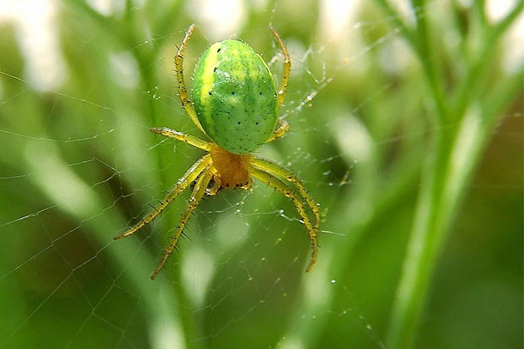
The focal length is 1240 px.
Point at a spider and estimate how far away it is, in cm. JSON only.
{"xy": [232, 132], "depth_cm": 6.2}
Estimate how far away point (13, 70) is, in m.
0.082
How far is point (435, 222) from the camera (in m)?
0.071
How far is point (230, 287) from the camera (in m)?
0.089
